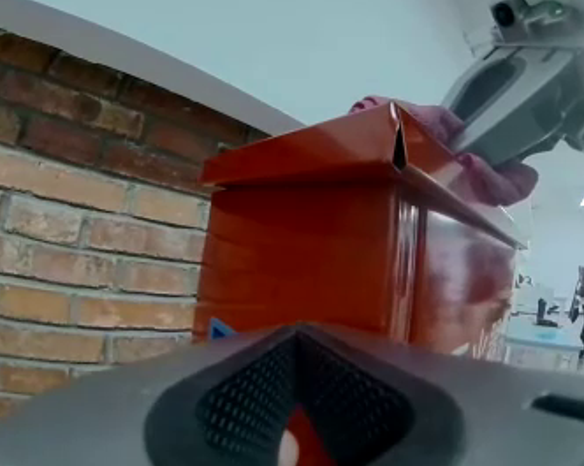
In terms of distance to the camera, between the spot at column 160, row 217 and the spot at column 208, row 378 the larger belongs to the spot at column 160, row 217.
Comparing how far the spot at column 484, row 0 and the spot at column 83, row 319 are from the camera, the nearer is the spot at column 83, row 319.
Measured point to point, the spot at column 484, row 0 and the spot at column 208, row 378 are 104.0 inches apart.
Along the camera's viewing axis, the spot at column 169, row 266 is 16.6 inches out.
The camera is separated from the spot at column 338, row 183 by 4.7 inches.
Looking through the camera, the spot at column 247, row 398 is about 3.1 inches away.
